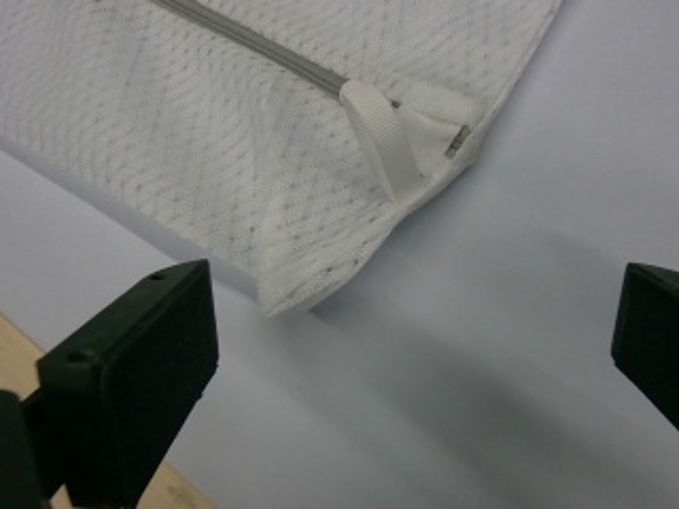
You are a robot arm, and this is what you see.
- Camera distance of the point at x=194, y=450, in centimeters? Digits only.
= 16.4
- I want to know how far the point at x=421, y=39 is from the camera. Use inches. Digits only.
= 7.0
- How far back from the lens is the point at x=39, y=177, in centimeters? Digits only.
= 21.1
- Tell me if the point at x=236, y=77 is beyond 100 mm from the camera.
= Yes.
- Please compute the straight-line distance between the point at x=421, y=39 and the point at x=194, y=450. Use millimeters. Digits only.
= 174
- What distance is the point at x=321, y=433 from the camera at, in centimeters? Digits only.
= 15.5
